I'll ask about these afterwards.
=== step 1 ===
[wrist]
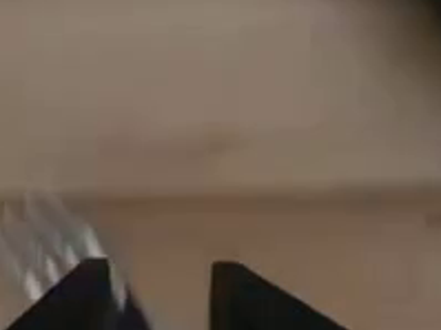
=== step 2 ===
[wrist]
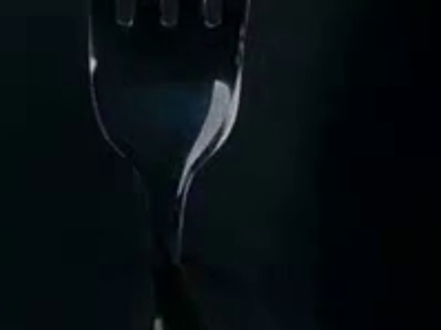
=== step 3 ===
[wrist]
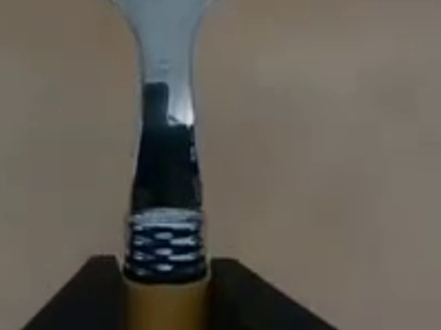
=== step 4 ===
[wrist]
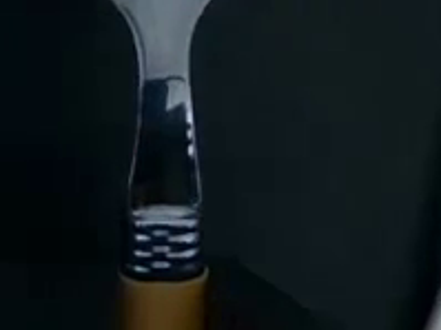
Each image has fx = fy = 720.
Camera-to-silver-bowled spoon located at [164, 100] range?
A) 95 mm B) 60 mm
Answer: A
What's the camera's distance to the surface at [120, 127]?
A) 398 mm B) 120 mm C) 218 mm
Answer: B
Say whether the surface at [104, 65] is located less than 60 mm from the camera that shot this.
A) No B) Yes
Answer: A
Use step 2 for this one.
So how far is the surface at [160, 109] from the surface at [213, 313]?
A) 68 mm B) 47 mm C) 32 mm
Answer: B
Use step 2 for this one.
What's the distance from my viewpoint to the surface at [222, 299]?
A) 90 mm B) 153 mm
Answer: A
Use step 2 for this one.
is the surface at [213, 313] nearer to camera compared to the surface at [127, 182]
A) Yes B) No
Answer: A
